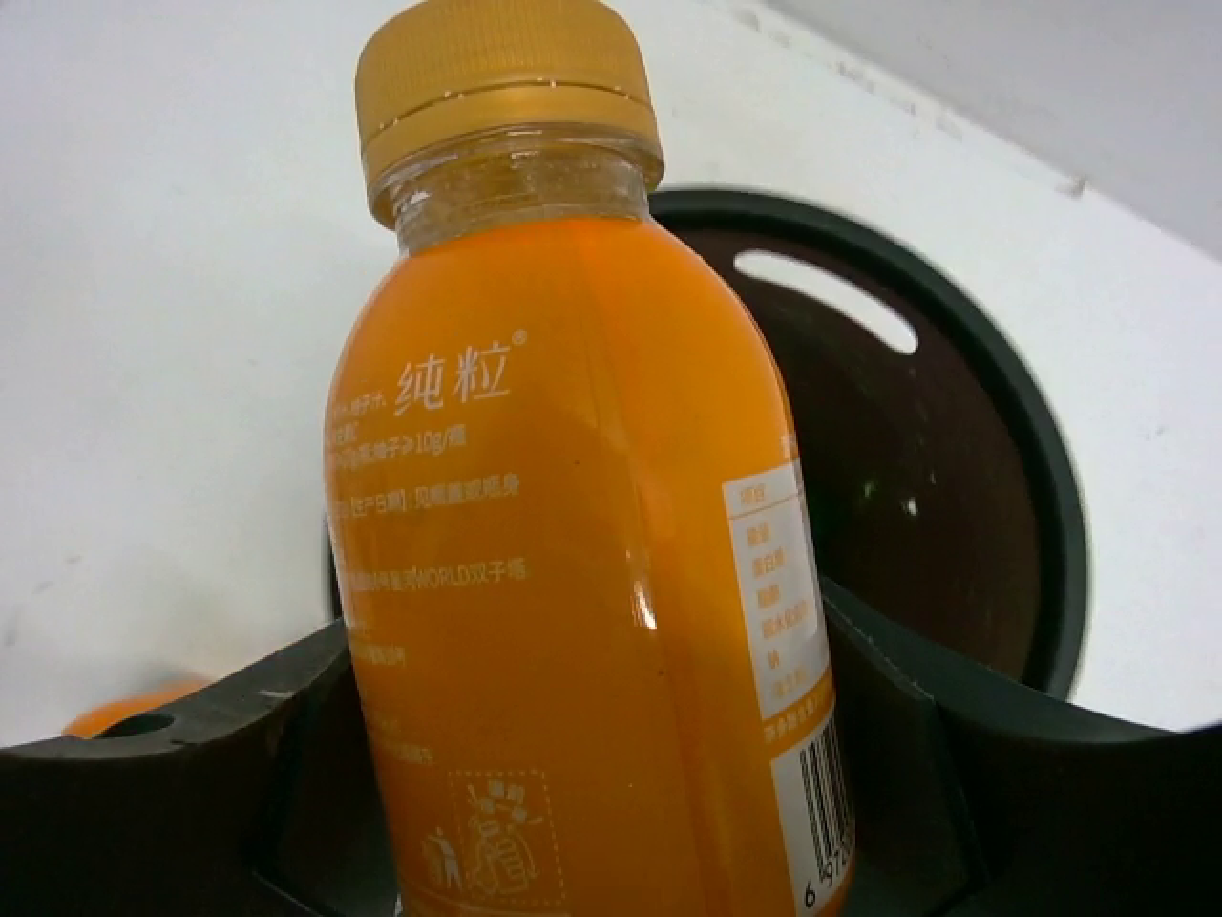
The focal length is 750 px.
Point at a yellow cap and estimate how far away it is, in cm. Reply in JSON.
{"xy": [455, 67], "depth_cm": 9.1}
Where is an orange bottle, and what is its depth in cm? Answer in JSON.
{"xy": [583, 612], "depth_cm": 7.9}
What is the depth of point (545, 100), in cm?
9.2
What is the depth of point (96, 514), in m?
0.436
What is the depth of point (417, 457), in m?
0.084
